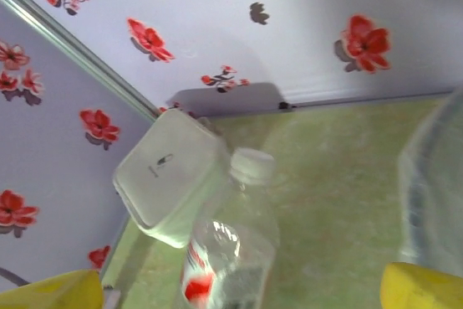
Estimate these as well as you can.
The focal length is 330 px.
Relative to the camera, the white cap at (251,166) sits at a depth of twenty-three centimetres.
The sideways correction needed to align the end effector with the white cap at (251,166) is one centimetre right.
